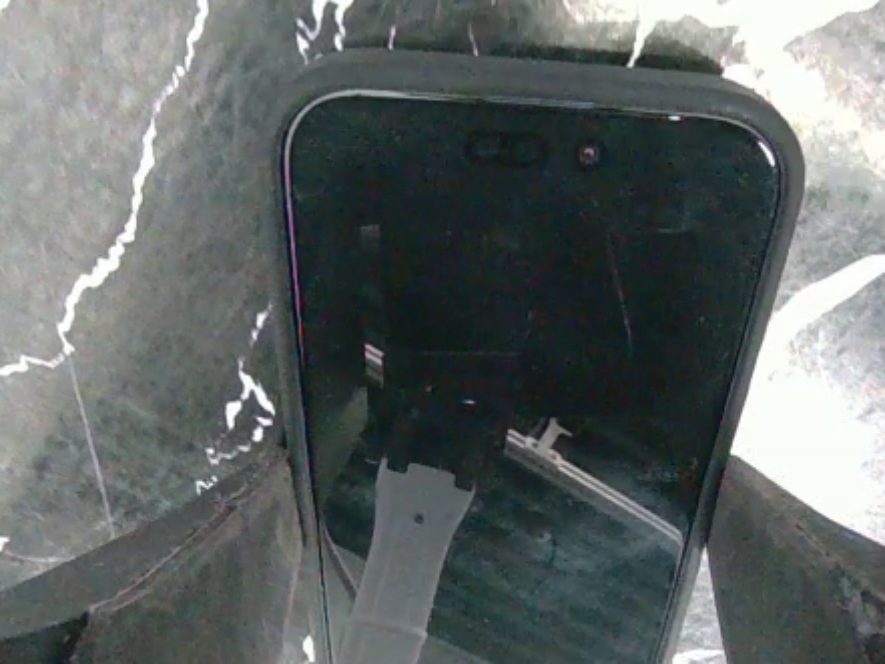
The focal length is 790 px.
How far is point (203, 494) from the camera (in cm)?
11.6
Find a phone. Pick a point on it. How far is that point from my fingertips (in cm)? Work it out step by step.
Where the fingertips would meet: at (507, 471), depth ≈ 14.9 cm
Phone: at (534, 249), depth ≈ 11.6 cm
Ahead = object depth - fingertip depth = 11.6 - 14.9 = -3.3 cm
Right of the fingertips ≈ 0.4 cm
Down from the fingertips ≈ -3.7 cm
Total distance = sqrt(ahead^2 + right^2 + down^2) = sqrt((-3.3)^2 + 0.4^2 + (-3.7)^2) = 5.0 cm
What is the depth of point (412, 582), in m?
0.15
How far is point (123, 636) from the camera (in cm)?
7.7
